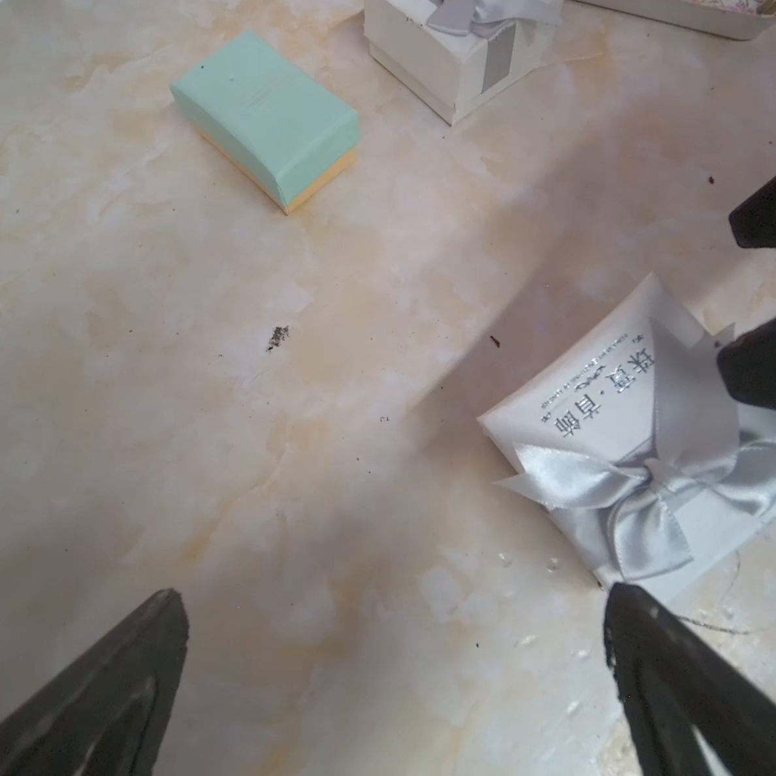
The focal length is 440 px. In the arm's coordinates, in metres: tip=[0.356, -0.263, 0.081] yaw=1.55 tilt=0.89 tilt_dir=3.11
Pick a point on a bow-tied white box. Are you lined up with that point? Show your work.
Bow-tied white box: pixel (584, 412)
Where the gripper would land if it went straight down: (390, 598)
Error right in the image ≈ 0.061 m
Error up in the image ≈ 0.051 m
Image right, in the arm's axes = (cos(yaw), sin(yaw)) = (cos(1.55), sin(1.55)) = (0.021, 1.000)
Image up, in the arm's axes = (-sin(yaw), cos(yaw)) = (-1.000, 0.021)
Move = error right · image right + error up · image up = 0.061 · (0.021, 1.000) + 0.051 · (-1.000, 0.021) = (-0.050, 0.062) m
New position = tip + move = (0.356, -0.263) + (-0.050, 0.062) = (0.306, -0.201) m
Length of the move = √((-0.050)² + 0.062²) = 0.080 m
Lined up (within 0.02 m)? 0.080 ≥ 0.02, so no
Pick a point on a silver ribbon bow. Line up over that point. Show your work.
Silver ribbon bow: pixel (702, 458)
Where the gripper would land if it went straight down: (390, 598)
Error right in the image ≈ 0.089 m
Error up in the image ≈ 0.036 m
Image right, in the arm's axes = (cos(yaw), sin(yaw)) = (cos(1.55), sin(1.55)) = (0.021, 1.000)
Image up, in the arm's axes = (-sin(yaw), cos(yaw)) = (-1.000, 0.021)
Move = error right · image right + error up · image up = 0.089 · (0.021, 1.000) + 0.036 · (-1.000, 0.021) = (-0.034, 0.090) m
New position = tip + move = (0.356, -0.263) + (-0.034, 0.090) = (0.322, -0.173) m
Length of the move = √((-0.034)² + 0.090²) = 0.096 m
Already lined up (within 0.02 m)? 0.096 ≥ 0.02, so no
